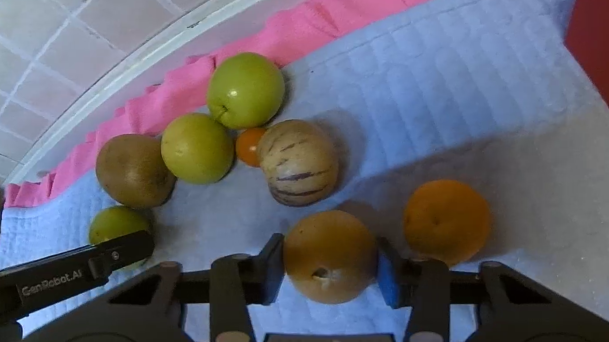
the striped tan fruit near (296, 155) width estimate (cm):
3.7
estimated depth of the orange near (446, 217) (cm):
13.3
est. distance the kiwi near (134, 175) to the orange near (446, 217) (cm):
19.1
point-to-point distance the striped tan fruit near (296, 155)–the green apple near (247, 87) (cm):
5.7
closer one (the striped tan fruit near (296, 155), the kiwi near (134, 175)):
striped tan fruit
